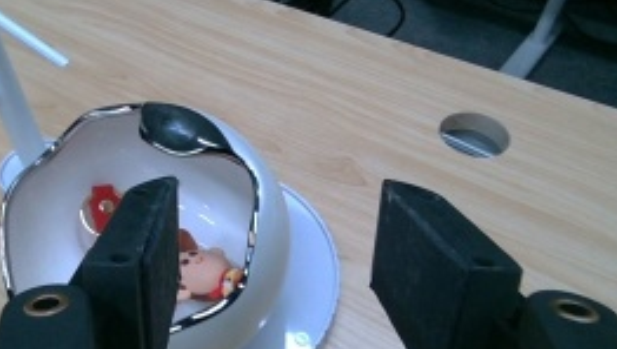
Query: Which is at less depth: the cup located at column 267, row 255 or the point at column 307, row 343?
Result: the cup located at column 267, row 255
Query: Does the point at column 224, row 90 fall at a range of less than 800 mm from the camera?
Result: yes
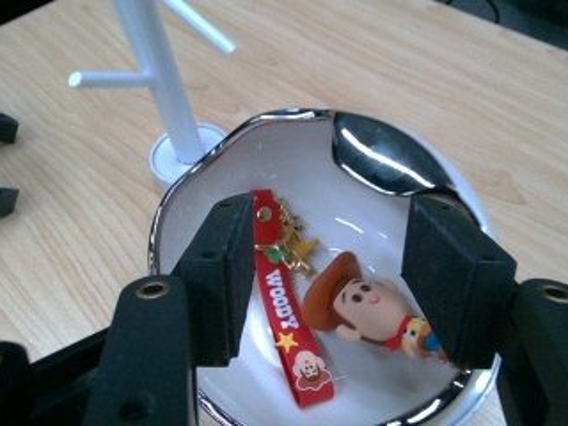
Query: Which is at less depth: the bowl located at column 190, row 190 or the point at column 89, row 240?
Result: the bowl located at column 190, row 190
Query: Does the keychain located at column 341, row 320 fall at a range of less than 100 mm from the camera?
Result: no
